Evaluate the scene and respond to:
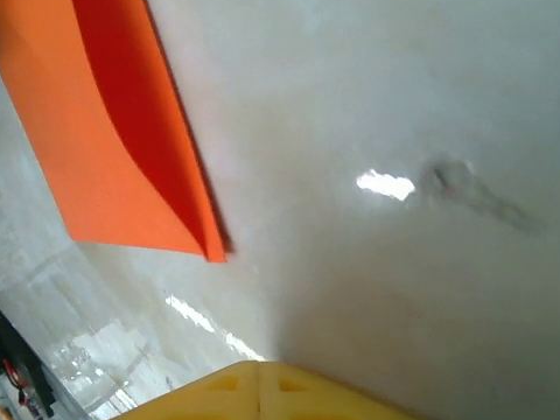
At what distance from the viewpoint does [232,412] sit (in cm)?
6.9

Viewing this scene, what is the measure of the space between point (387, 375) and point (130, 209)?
69 mm

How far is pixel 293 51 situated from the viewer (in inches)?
2.41

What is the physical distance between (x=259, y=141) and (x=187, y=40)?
2.1 centimetres

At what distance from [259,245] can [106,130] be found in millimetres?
45

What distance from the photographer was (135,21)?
3.18 inches

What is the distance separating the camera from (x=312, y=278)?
7.7 cm

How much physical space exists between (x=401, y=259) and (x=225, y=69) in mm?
39

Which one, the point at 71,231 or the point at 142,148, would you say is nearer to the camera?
the point at 142,148

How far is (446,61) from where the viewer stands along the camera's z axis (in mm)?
48

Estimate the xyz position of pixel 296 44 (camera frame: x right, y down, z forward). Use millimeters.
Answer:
(2, -22, 61)

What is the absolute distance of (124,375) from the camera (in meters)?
0.179

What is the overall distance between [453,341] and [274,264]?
3.2 centimetres

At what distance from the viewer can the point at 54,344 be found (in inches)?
10.44

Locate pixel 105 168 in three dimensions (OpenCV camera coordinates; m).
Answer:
(-0.042, -0.010, 0.108)

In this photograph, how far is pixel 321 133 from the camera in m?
0.064

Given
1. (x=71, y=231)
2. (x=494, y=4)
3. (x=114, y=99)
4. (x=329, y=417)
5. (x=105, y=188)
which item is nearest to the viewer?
(x=494, y=4)

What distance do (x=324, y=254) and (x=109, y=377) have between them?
16.5 cm

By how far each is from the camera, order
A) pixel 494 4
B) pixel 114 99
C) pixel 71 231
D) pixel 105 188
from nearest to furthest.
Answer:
pixel 494 4 < pixel 114 99 < pixel 105 188 < pixel 71 231

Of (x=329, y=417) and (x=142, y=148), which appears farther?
(x=142, y=148)

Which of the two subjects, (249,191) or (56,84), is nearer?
(249,191)

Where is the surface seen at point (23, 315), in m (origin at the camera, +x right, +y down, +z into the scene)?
(-0.175, 0.072, 0.304)

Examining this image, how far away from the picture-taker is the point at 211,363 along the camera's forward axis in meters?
0.117
